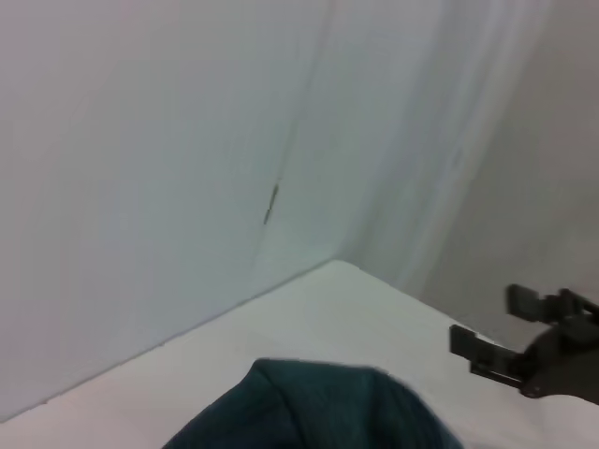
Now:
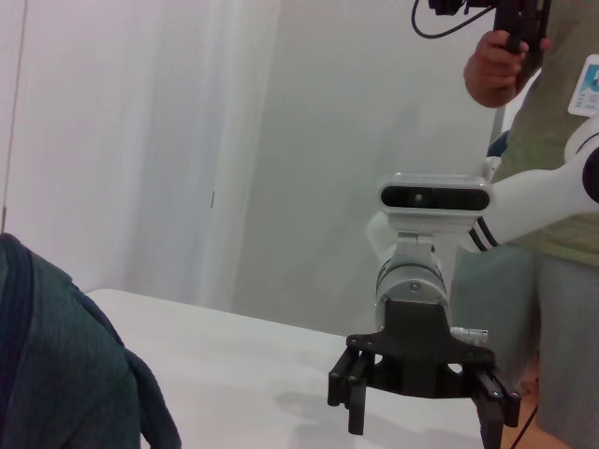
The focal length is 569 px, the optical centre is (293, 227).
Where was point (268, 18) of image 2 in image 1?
out of view
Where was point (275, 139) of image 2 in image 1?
[540, 94]
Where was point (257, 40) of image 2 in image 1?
out of view
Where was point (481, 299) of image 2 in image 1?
out of view
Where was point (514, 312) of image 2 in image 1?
out of view
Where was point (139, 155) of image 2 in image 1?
[403, 121]
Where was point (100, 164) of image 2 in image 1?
[364, 135]
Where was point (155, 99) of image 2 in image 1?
[439, 54]
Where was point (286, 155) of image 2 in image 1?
[549, 116]
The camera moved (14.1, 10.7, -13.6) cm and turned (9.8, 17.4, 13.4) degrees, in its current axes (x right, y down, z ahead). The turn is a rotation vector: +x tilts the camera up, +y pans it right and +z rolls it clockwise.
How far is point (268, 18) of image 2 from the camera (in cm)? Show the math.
Same point in image 1: out of view, so can't triangulate
Depth ≈ 148.9 cm
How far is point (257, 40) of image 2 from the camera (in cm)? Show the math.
Same point in image 1: out of view, so can't triangulate
Depth ≈ 145.0 cm
